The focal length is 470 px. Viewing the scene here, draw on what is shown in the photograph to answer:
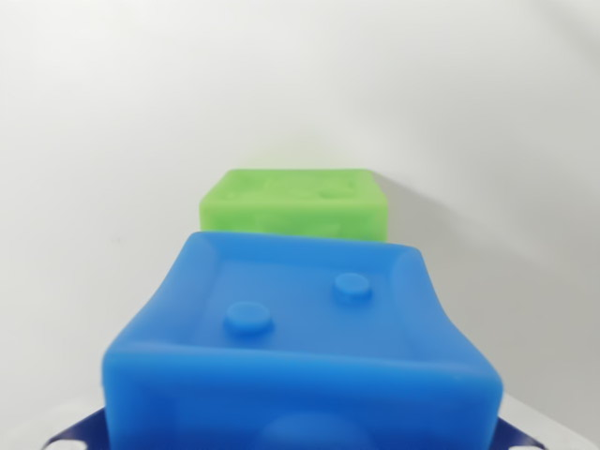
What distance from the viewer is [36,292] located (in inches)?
7.59

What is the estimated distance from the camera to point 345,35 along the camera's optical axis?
0.540 feet

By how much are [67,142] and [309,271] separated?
0.12 meters

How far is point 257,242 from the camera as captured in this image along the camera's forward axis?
10.8 cm

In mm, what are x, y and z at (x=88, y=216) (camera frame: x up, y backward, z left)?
(4, -184, 84)

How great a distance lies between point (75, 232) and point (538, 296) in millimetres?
185

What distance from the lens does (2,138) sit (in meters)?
0.18

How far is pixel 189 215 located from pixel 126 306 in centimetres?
4.8

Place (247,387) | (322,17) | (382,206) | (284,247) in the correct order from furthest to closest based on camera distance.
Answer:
(322,17) > (382,206) > (284,247) > (247,387)

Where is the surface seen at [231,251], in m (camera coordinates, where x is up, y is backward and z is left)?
(-0.006, -0.107, 0.017)

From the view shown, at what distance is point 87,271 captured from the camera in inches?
7.48

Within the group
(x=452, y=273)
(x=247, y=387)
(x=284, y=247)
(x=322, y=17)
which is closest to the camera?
(x=247, y=387)

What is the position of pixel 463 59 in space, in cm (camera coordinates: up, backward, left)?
(5.8, -16.7, -5.5)

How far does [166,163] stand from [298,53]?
0.06m

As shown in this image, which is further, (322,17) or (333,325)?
(322,17)

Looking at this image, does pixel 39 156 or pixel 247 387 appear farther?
pixel 39 156

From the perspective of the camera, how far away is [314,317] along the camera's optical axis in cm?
8.7

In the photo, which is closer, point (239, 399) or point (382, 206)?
point (239, 399)

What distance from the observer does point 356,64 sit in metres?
0.17

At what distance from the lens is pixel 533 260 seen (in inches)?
7.37

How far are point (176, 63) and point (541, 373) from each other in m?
0.19

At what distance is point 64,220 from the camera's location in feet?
0.60
